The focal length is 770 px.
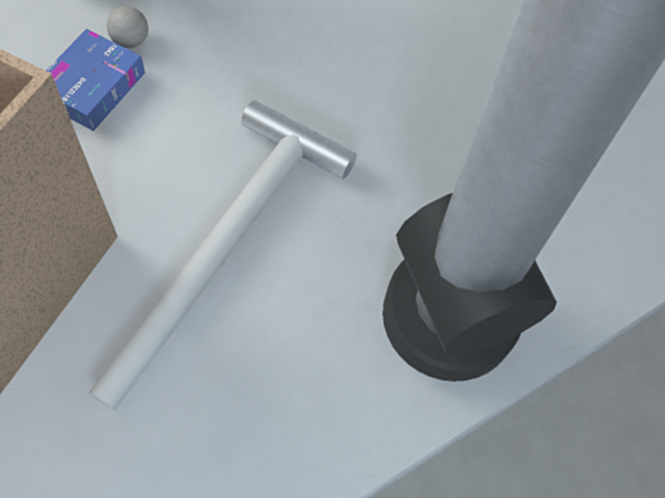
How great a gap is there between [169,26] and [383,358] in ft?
1.334

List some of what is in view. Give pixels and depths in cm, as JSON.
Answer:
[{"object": "box", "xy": [95, 77], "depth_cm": 71.4}, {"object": "hammer", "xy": [221, 242], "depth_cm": 64.7}, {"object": "ball", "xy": [127, 27], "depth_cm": 73.2}]

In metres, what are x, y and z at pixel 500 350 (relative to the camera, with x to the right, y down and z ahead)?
(0.133, 0.080, 0.609)

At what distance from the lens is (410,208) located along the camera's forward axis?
702 mm

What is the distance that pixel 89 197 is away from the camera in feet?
1.942

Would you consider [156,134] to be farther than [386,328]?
Yes

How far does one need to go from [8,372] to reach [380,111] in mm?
408

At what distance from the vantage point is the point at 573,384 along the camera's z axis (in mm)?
1548

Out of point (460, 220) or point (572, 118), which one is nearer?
point (572, 118)

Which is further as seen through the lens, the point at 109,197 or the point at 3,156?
the point at 109,197

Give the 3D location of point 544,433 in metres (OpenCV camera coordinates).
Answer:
(0.416, 0.361, 1.500)

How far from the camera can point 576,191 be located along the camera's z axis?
1.351ft

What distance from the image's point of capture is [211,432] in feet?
1.969

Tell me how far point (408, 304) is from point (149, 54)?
0.370 metres

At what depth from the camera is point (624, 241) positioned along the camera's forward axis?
0.701m

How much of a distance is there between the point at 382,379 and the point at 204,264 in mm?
176

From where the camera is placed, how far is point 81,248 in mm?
617

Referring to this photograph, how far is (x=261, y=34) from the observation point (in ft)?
2.568
